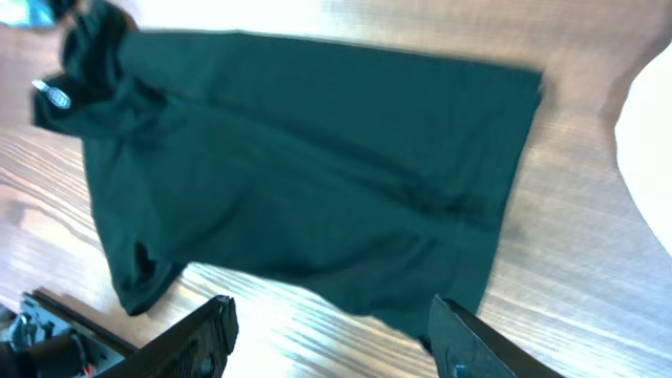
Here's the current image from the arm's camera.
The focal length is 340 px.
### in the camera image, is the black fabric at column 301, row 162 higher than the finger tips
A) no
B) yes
B

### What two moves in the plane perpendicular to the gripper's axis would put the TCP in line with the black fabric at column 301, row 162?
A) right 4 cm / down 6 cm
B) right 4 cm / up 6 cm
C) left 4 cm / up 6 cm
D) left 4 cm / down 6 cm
D

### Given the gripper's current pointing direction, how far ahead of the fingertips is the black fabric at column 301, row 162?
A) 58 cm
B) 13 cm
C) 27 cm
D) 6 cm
C

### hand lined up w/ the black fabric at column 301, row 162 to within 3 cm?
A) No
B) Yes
A

